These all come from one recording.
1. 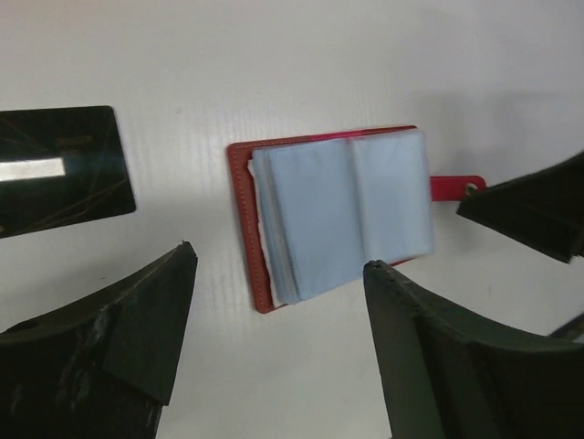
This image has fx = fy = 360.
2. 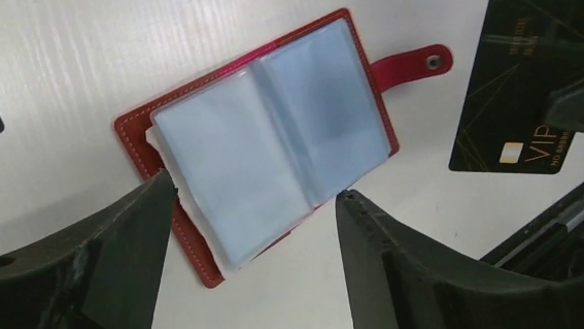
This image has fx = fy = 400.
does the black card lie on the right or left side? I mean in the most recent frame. Right
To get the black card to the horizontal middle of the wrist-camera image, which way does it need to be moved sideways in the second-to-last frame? Right
